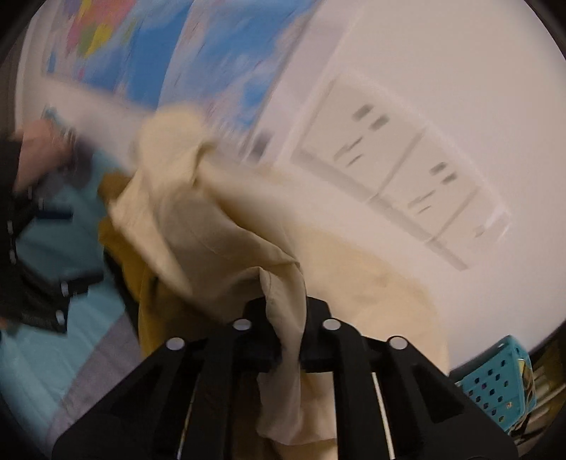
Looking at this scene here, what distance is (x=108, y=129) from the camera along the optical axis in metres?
0.24

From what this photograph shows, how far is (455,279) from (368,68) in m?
0.26

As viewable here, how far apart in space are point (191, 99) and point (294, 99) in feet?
0.37

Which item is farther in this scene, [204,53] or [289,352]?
[204,53]

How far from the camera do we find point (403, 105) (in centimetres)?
13.6

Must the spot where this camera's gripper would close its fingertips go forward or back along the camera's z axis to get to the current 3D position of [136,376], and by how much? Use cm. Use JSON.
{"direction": "back", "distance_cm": 8.2}

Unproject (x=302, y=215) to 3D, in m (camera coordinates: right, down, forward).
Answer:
(0.021, -0.017, 0.233)

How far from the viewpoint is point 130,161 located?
0.26m

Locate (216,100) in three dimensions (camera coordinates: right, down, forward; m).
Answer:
(-0.066, -0.130, 0.182)

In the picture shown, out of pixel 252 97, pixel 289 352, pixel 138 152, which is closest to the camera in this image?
pixel 289 352

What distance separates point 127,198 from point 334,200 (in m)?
0.19

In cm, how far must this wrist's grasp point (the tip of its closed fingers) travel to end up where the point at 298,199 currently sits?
11.8

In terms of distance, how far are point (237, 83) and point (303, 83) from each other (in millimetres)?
63

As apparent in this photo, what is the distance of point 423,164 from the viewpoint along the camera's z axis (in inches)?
6.20

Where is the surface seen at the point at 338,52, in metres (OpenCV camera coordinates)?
(0.045, -0.144, 0.128)

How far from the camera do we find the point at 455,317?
248 millimetres

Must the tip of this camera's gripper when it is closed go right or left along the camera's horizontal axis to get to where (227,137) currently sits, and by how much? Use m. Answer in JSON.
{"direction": "left", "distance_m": 0.057}

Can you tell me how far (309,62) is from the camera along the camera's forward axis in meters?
0.14

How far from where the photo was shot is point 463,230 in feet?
0.57

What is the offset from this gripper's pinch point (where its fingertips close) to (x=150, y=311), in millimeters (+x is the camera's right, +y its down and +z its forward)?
(-97, 21, 0)

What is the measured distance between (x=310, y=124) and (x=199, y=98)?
0.12 metres

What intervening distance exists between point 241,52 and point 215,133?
9.0 centimetres

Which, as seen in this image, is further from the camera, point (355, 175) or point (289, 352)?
point (355, 175)

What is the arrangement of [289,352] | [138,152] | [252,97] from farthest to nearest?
1. [252,97]
2. [138,152]
3. [289,352]

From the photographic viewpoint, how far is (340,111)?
158 mm

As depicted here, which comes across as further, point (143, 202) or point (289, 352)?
point (143, 202)

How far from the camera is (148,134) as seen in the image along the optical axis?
138mm
